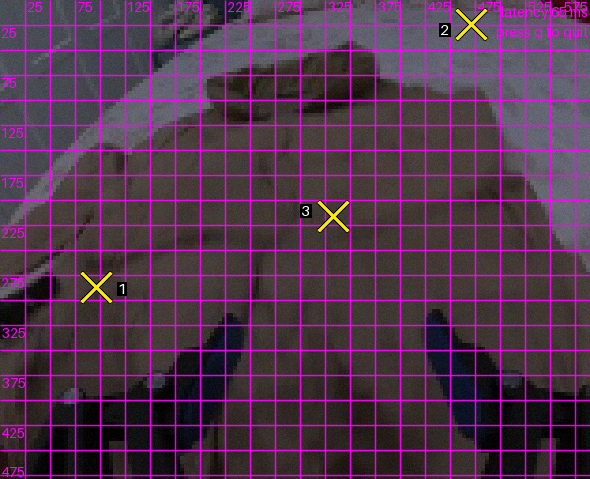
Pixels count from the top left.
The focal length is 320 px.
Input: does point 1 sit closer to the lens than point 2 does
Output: yes
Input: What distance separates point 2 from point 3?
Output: A string stretched from point 2 to point 3 would measure 81.9 cm.
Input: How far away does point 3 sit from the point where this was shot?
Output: In camera coordinates, point 3 has a depth of 21.2 cm.
